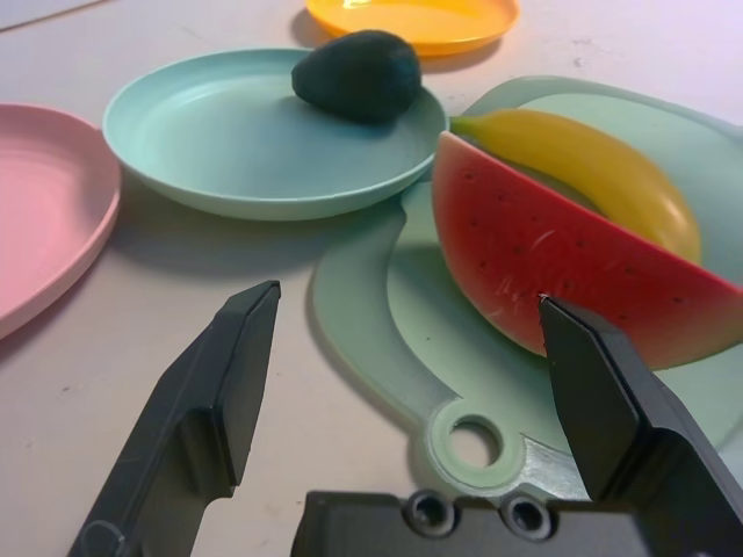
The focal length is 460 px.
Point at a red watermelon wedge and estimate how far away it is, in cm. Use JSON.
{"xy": [519, 243], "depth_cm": 16.4}
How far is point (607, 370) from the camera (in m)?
0.09
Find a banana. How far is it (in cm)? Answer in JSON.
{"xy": [630, 190], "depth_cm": 22.3}
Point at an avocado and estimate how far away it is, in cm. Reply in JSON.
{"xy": [362, 78], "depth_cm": 27.2}
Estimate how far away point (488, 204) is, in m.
0.17
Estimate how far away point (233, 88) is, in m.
0.31
